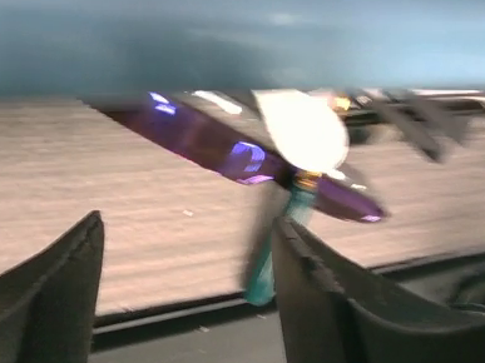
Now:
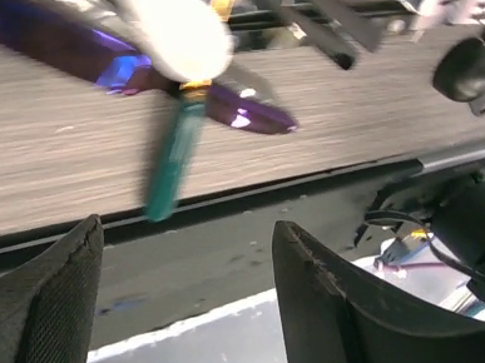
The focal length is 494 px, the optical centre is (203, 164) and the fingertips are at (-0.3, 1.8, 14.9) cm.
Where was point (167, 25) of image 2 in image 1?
[291, 123]
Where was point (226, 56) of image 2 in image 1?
[343, 148]
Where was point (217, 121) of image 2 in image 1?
[317, 208]
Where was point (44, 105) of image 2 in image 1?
[173, 192]
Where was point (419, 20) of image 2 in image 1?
out of view
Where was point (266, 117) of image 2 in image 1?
[359, 205]
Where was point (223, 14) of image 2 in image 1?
[340, 112]
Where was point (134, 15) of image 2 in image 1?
[261, 115]
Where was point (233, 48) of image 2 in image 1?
[348, 141]
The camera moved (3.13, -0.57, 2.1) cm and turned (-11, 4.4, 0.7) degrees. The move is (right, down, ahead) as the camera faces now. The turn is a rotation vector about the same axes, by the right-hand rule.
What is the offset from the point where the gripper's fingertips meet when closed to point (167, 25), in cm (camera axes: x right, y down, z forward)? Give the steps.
Same point in image 1: (291, 123)
Lens distortion: small
Without the rotation = (291, 123) rotated by (11, -4.4, -0.7) degrees = (253, 25)
Shift in x = 253 − 167 = 86 px
Pixels from centre = 253 − 203 = 50 px
Depth = (focal length × move right − pixels from centre × move ahead) ÷ shift = (494 × 3.13 − 50 × 2.1) ÷ 86 = (1546.22 − 105) ÷ 86 = 1441.22 ÷ 86 = 16.8 cm
Right of the camera = (x − centre x) × depth ÷ focal length = (167 − 203) × 16.8 ÷ 494 = -1.2 cm
Down from the camera = (y − centre y) × depth ÷ focal length = (25 − 164) × 16.8 ÷ 494 = -4.7 cm
Offset = (right, down, depth) − fingertips = (-1.2, -4.7, 16.8) − (-0.3, 1.8, 14.9) = (-0.9, -6.5, 1.9) cm
If I closed now, would that point be between the fingertips? no
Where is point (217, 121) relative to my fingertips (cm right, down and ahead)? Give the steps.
Same point in image 1: (317, 208)
Lens distortion: small
Without the rotation = (317, 208) rotated by (11, -4.4, -0.7) degrees = (278, 112)
Shift in x = 278 − 217 = 61 px
Pixels from centre = 278 − 203 = 75 px
Depth = (focal length × move right − pixels from centre × move ahead) ÷ shift = (494 × 3.13 − 75 × 2.1) ÷ 61 = (1546.22 − 157.5) ÷ 61 = 1388.72 ÷ 61 = 22.8 cm
Right of the camera = (x − centre x) × depth ÷ focal length = (217 − 203) × 22.8 ÷ 494 = 0.6 cm
Down from the camera = (y − centre y) × depth ÷ focal length = (121 − 164) × 22.8 ÷ 494 = -2.0 cm
Offset = (right, down, depth) − fingertips = (0.6, -2.0, 22.8) − (-0.3, 1.8, 14.9) = (0.9, -3.8, 7.9) cm
If I closed now, would that point be between the fingertips? no
